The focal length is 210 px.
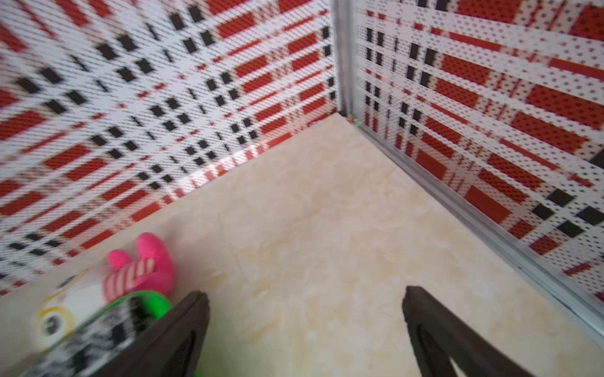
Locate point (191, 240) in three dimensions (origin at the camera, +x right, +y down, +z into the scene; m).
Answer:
(-0.228, 0.103, 0.436)

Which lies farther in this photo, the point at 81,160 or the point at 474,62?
the point at 81,160

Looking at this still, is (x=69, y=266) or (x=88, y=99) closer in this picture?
(x=88, y=99)

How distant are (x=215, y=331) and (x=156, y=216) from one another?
0.995 feet

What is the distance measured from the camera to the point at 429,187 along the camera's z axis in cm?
44.0

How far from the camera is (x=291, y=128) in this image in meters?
0.57

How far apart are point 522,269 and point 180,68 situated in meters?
0.63

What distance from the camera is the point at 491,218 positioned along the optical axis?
15.05 inches

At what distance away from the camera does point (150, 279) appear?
1.075 ft

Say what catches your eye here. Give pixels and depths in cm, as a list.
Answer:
- scarf (98,333): 23.4 cm

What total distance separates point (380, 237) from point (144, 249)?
1.327 feet

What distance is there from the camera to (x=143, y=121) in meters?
0.41

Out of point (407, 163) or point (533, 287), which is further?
point (407, 163)

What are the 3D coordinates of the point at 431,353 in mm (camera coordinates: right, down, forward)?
(50, 60, 81)

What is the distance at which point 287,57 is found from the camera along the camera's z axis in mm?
460

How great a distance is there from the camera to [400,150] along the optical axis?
1.692ft

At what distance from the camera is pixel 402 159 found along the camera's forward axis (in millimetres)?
507

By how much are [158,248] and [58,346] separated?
0.16m
